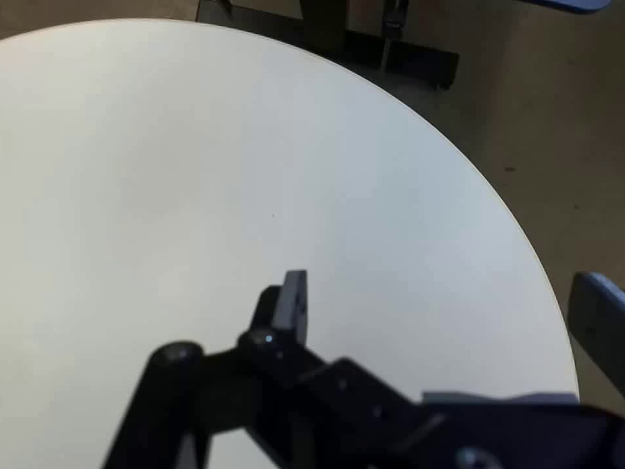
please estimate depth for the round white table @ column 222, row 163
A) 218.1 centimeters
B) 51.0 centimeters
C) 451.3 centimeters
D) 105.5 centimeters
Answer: B
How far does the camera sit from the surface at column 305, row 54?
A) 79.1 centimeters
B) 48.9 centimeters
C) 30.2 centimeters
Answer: B
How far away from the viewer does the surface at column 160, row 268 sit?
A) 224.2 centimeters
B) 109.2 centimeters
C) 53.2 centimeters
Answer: C
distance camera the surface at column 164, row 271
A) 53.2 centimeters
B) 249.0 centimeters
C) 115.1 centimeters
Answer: A
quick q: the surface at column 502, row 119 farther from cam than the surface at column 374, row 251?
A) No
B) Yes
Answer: B
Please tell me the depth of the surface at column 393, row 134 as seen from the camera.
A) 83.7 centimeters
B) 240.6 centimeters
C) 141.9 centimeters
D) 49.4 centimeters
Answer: D
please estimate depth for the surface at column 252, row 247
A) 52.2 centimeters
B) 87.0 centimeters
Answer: A
